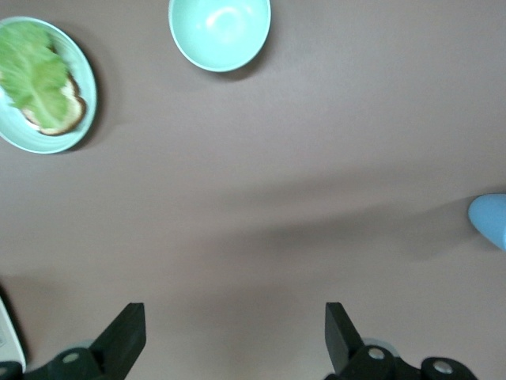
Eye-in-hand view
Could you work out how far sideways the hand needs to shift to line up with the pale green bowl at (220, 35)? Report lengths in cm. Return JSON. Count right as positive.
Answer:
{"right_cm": -4.1}
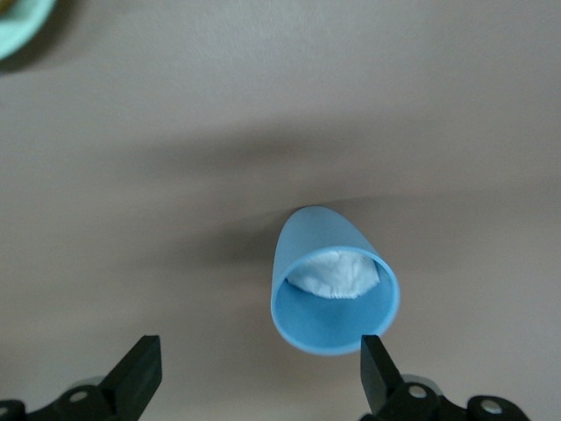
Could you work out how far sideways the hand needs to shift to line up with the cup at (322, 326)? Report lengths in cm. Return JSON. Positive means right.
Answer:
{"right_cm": 3.8}
